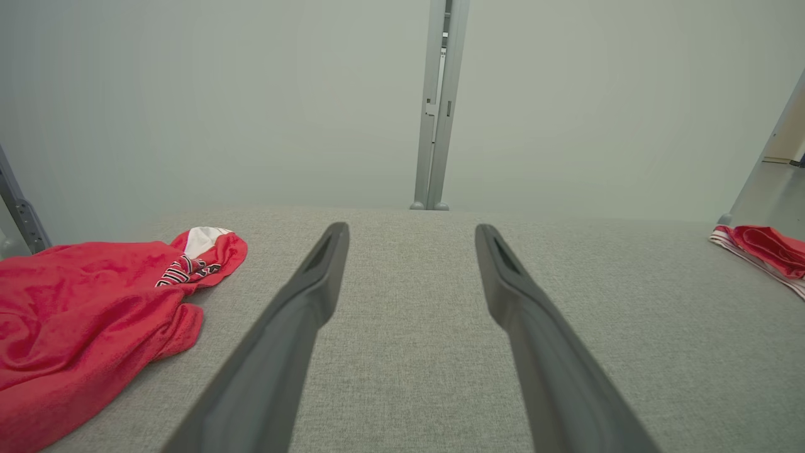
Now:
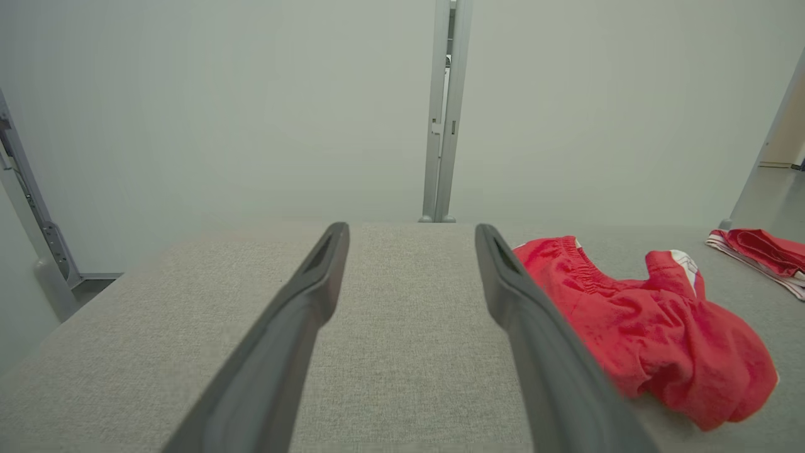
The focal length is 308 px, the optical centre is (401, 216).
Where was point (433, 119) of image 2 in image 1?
[427, 100]
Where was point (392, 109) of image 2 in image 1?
[383, 89]
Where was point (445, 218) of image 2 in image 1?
[438, 205]
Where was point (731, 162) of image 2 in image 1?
[734, 156]
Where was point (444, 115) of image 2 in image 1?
[439, 97]
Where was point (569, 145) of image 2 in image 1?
[569, 132]
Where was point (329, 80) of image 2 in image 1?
[317, 55]
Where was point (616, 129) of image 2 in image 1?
[618, 117]
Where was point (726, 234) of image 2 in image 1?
[731, 230]
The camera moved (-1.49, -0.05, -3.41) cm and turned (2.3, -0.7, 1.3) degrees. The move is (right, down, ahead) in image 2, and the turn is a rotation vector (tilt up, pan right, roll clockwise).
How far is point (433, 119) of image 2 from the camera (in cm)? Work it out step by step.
Match in image 1: (427, 100)
Lens distortion: small
With the camera's turn undone = (427, 100) rotated by (-2.3, 0.7, -1.3) degrees = (428, 113)
Disparity in y = 113 − 119 = -6 px, too small to triangulate
Estimated depth ≈ 76.3 cm
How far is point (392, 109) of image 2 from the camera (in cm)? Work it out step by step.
Match in image 1: (383, 89)
Lens distortion: small
With the camera's turn undone = (383, 89) rotated by (-2.3, 0.7, -1.3) degrees = (384, 104)
Disparity in x = 384 − 392 = -8 px, too small to triangulate
Estimated depth ≈ 74.5 cm
